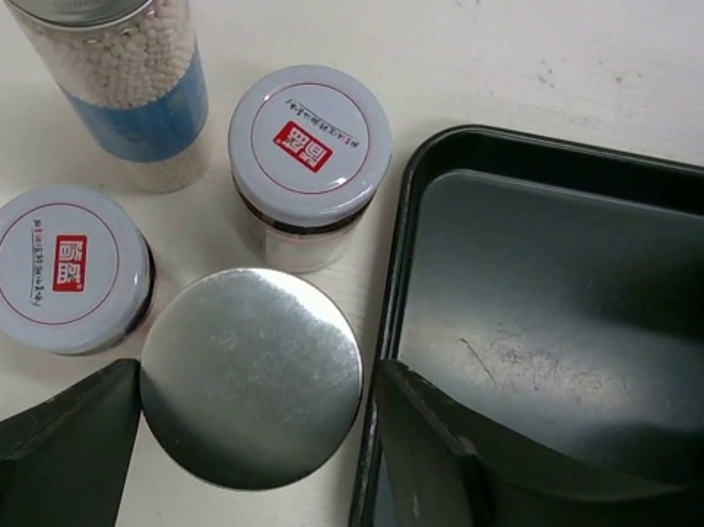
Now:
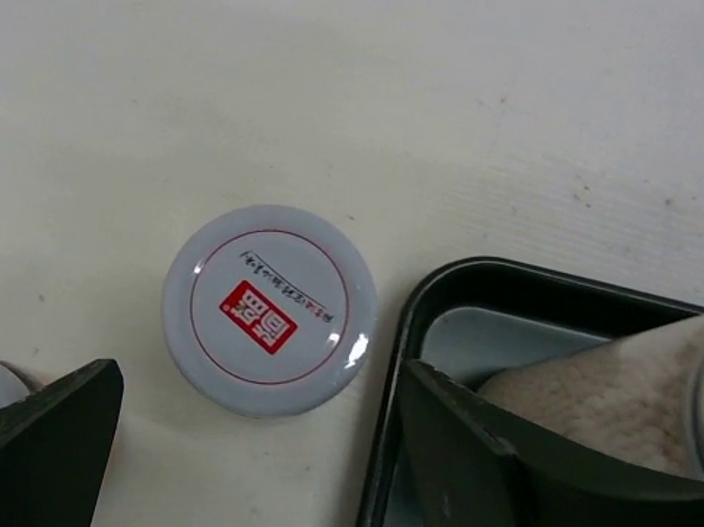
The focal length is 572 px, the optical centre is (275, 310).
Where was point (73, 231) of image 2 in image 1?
hidden
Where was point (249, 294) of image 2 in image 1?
[294, 130]
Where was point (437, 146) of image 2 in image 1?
[424, 42]
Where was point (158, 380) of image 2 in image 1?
[206, 245]
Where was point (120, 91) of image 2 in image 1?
hidden
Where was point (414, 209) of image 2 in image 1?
[407, 95]
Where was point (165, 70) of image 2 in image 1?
out of view
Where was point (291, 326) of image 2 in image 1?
[328, 151]
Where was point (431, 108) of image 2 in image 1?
[418, 10]
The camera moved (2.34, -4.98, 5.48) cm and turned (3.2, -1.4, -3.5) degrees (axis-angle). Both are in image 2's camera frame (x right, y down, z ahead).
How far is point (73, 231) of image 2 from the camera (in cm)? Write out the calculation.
Same point in image 1: hidden, so can't triangulate
Estimated depth ≈ 26.3 cm
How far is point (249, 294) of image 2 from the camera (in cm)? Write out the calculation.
Same point in image 1: (294, 130)
Lens distortion: small
Without the rotation = (294, 130) rotated by (-3.2, 1.4, 3.5) degrees = (317, 166)
Shift in y = 166 − 294 = -128 px
Pixels from centre = 166 − 310 = -144 px
Depth = (focal length × move down − pixels from centre × move ahead) ÷ shift = (572 × (-4.98) − (-144) × 5.48) ÷ (-128) = (-2848.56 − (-789.12)) ÷ (-128) = -2059.44 ÷ (-128) = 16.1 cm
